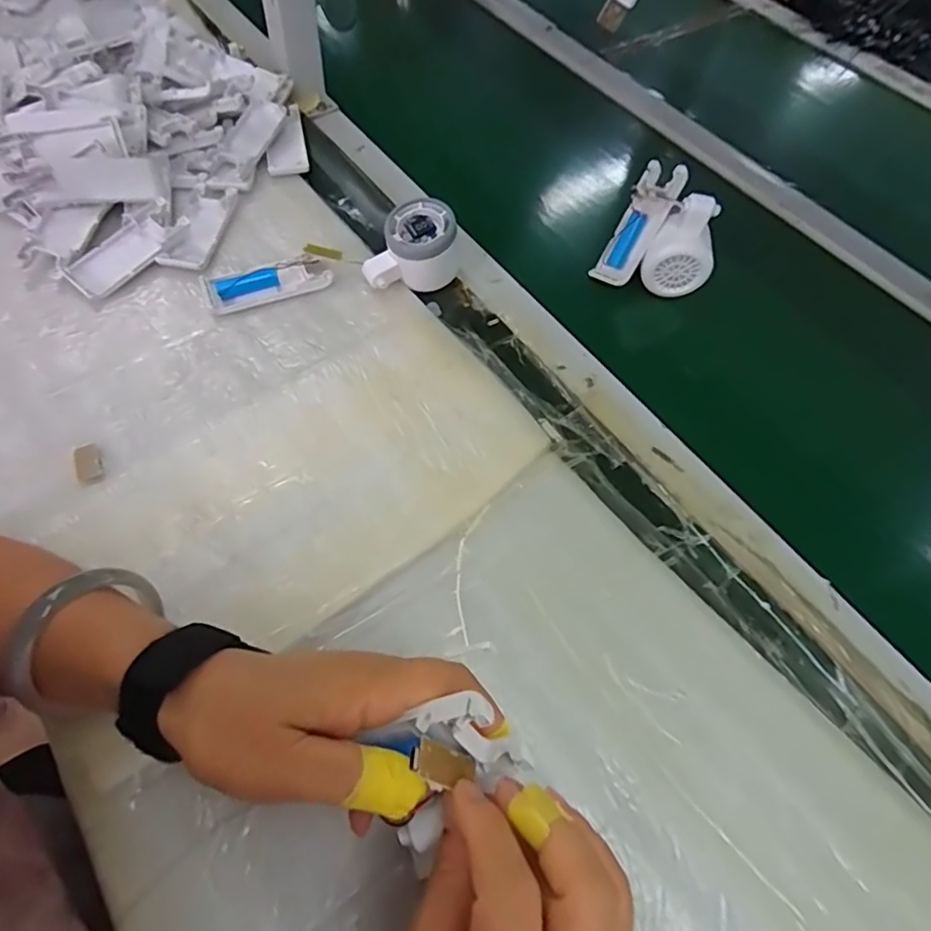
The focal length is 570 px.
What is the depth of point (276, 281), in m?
0.465
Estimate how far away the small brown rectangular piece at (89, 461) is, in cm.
38.7
